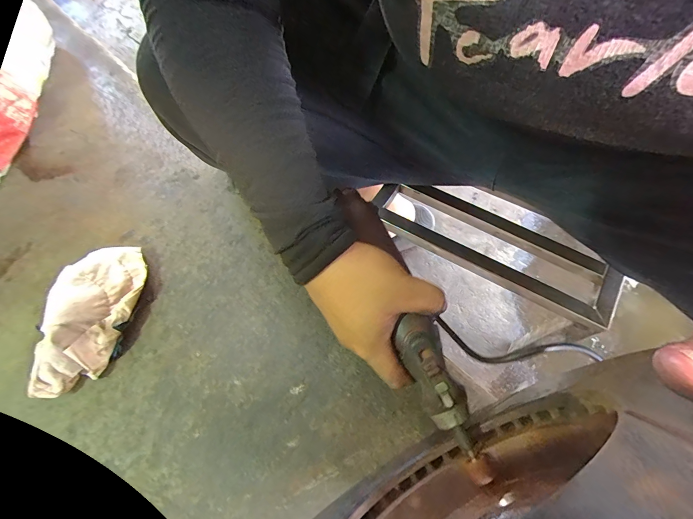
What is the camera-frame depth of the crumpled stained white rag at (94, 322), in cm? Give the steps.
Edges: (115, 246), (50, 398)
Real span across the view ≈ 17.6 cm
Apparent span = √((115 - 50)² + (398 - 246)²) = 165 px
Focal length ≈ 320 px
Depth = focal length × real span / apparent span = 320 × 17.6 / 165 = 34.1 cm
